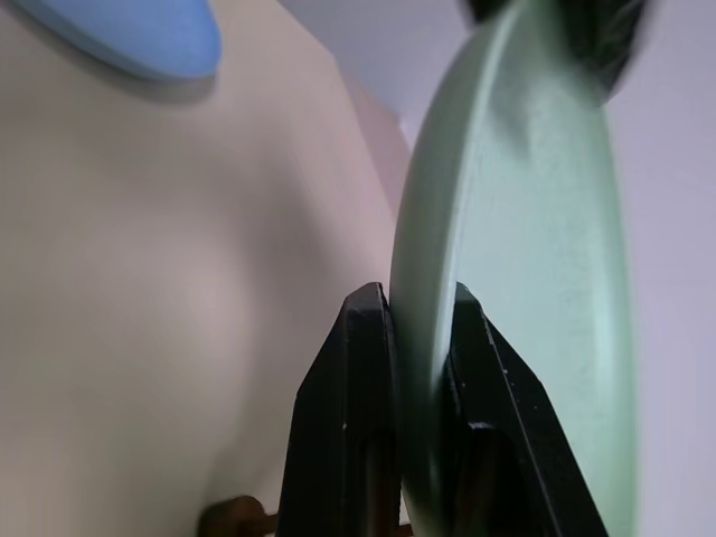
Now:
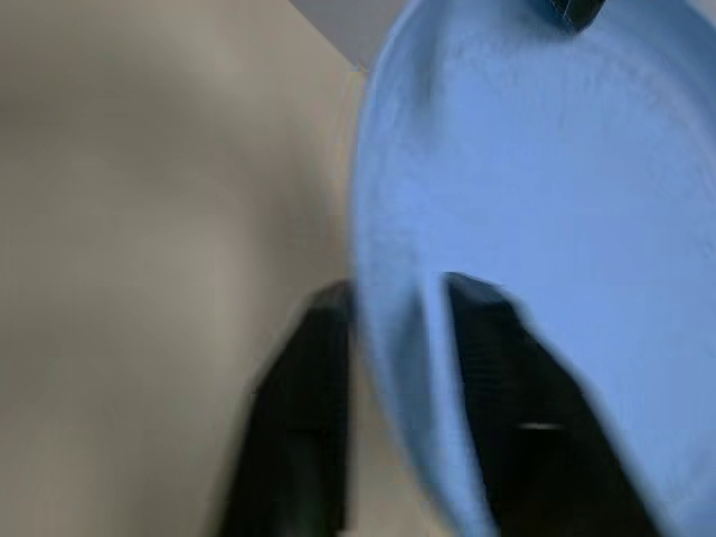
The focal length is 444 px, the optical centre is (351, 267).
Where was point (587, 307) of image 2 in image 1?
[516, 254]
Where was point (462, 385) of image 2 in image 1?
on the gripper
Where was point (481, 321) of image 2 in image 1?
on the gripper
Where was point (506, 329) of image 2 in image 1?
on the gripper
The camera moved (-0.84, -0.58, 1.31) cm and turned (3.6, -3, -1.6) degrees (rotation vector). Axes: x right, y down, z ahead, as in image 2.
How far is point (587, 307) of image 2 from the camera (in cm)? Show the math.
Match in image 1: (516, 254)
Lens distortion: small
Without the rotation = (516, 254) rotated by (-3.6, 3, 1.6) degrees = (543, 287)
Shift in x = 543 - 587 = -44 px
Pixels from centre = 543 - 351 = 192 px
Depth = (focal length * move right - pixels from centre * move ahead) / shift = (444 * (-0.84) - 192 * 1.31) / (-44) = (-372.96 - 251.52) / (-44) = -624.48 / (-44) = 14.2 cm
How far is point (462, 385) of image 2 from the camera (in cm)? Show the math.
Match in image 1: it moves with the camera, so can't triangulate
Estimated depth ≈ 8.0 cm
